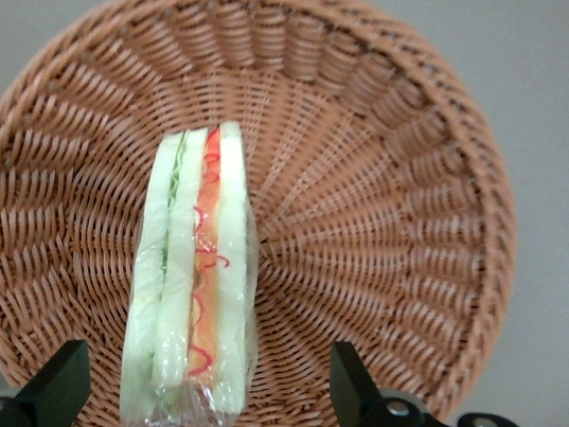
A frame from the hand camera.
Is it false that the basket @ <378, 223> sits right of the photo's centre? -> no
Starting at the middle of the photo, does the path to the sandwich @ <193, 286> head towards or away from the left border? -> towards
